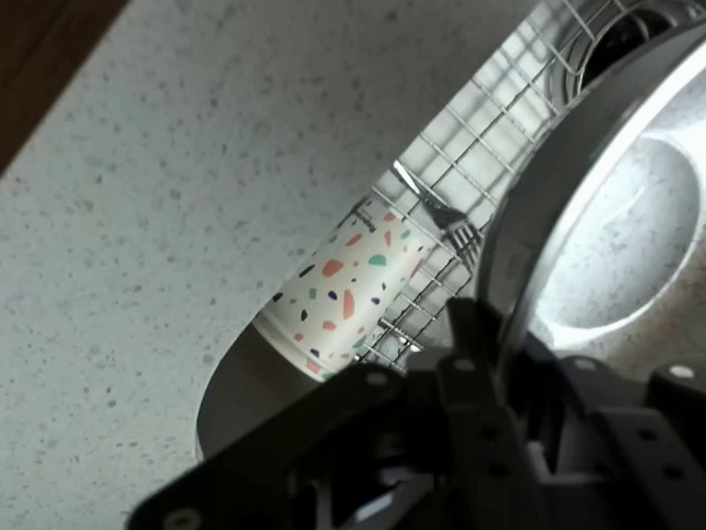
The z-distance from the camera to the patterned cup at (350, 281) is 40.8 centimeters.
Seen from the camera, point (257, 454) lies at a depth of 9.8 centimeters.
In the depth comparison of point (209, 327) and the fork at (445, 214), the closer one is point (209, 327).
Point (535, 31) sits 43.4 centimeters from the camera.
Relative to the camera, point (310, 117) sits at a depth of 20.7 centimeters.
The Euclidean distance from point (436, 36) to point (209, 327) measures 13.5 centimeters.
